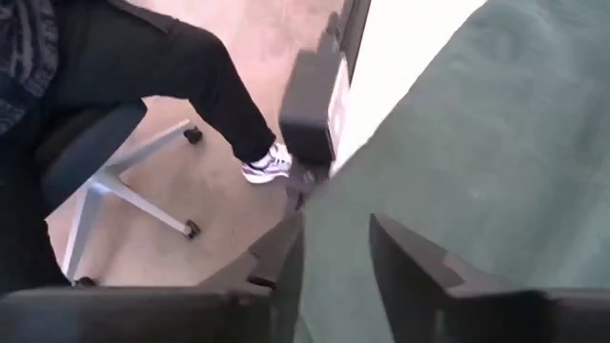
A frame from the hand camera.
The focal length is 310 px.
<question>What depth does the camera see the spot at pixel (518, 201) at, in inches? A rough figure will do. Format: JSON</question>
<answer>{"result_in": 7}</answer>
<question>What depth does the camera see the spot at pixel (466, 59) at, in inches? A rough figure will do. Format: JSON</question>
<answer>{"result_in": 8}</answer>
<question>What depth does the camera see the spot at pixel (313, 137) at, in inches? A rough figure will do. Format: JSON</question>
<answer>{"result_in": 6}</answer>
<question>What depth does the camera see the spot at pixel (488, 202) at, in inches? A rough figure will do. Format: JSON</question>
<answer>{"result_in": 7}</answer>
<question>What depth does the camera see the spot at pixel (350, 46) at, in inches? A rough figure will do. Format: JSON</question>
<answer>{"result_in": 9}</answer>
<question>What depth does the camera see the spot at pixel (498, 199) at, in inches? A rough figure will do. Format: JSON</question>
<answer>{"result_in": 7}</answer>
